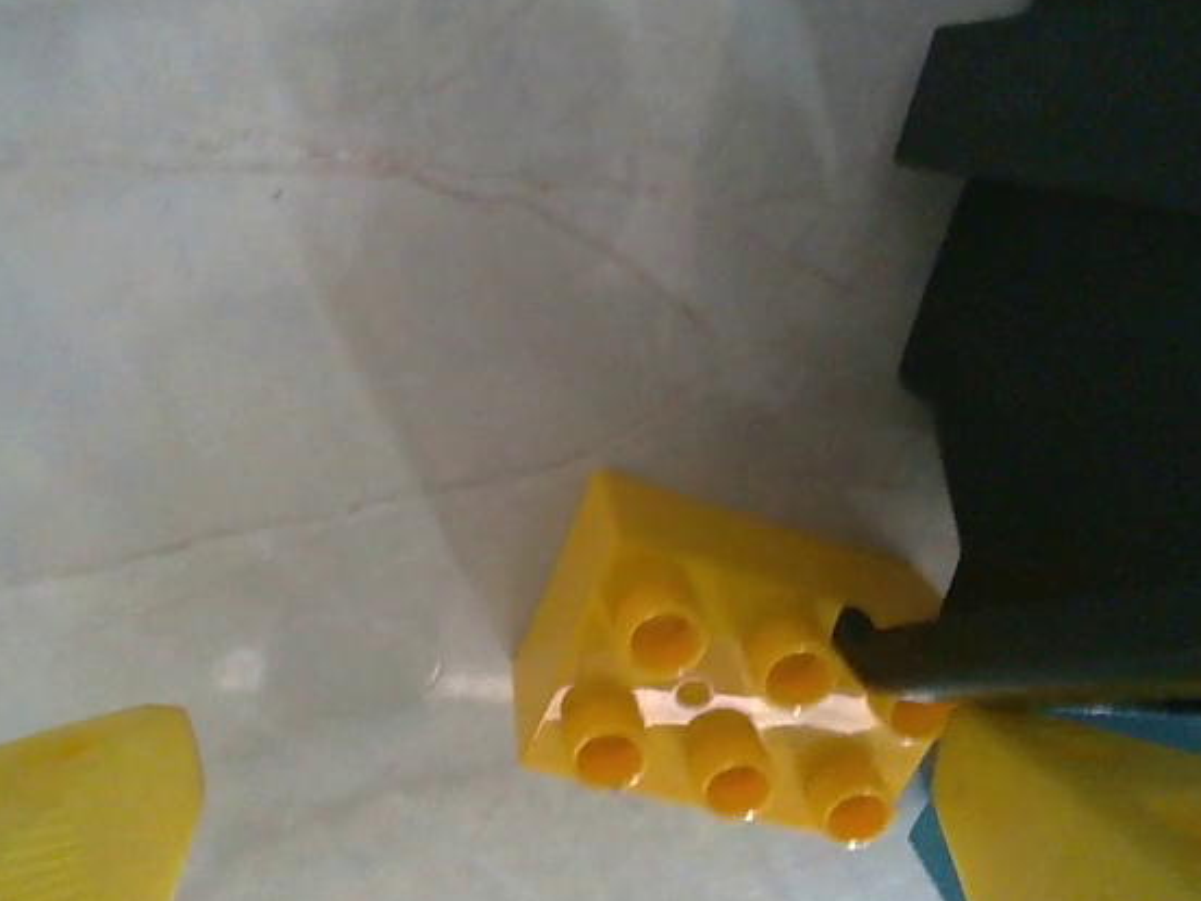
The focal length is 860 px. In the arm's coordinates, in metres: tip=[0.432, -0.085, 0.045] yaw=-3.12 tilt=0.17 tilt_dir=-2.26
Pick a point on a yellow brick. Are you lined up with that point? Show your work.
Yellow brick: pixel (714, 651)
Where the gripper would land: (562, 714)
Error right in the picture ~ 0.017 m
Error up in the picture ~ 0.009 m
Picture right, in the arm's axes = (cos(yaw), sin(yaw)) = (cos(-3.12), sin(-3.12)) = (-1.000, -0.022)
Picture up, in the arm's axes = (-sin(yaw), cos(yaw)) = (0.022, -1.000)
Move = error right * picture right + error up * picture up = 0.017 * (-1.000, -0.022) + 0.009 * (0.022, -1.000) = (-0.017, -0.009) m
Target = tip + move = (0.432, -0.085) + (-0.017, -0.009) = (0.415, -0.094) m
Distance to move = sqrt((-0.017)**2 + (-0.009)**2) = 0.019 m
Lined up (within 0.02 m)? 0.019 < 0.02, so yes
